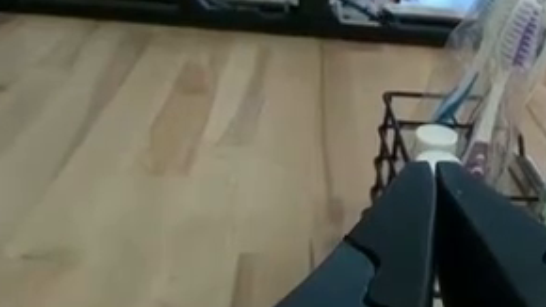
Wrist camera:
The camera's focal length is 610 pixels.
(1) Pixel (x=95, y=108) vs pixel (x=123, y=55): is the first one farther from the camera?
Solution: no
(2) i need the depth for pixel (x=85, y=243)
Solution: 40 cm
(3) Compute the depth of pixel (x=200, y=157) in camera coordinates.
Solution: 49 cm
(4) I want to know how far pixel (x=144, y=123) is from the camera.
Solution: 53 cm
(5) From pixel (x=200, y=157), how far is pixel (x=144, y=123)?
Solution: 7 cm
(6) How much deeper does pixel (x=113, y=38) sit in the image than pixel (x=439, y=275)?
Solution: 60 cm
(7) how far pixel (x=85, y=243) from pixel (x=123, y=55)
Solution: 30 cm
